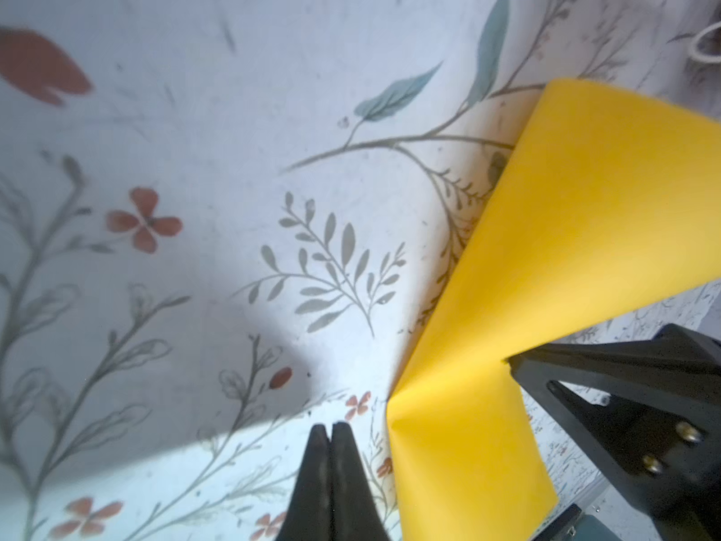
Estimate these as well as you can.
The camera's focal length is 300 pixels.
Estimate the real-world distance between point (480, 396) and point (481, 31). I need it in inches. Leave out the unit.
5.6

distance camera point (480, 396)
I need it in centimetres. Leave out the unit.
15.6

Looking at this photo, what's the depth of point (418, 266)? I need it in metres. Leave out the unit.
0.107

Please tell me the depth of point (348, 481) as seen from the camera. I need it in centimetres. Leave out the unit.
6.9

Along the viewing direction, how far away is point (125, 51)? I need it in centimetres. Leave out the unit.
4.8

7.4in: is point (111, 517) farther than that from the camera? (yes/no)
No.

